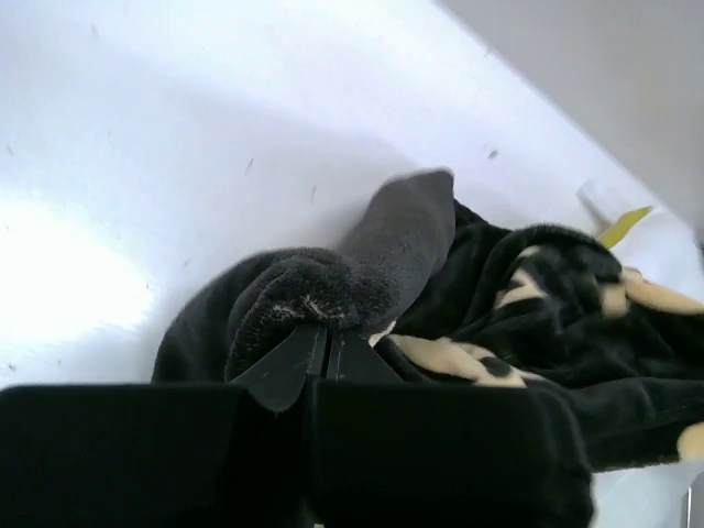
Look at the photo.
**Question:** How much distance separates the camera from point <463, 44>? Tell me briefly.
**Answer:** Estimated at 542 millimeters.

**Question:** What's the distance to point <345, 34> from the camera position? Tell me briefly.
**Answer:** Roughly 451 millimeters.

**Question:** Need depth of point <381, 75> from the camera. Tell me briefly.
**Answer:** I'd estimate 468 millimeters.

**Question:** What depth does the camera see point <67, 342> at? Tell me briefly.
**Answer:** Close to 295 millimeters.

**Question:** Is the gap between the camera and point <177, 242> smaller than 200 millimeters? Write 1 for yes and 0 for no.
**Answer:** 0

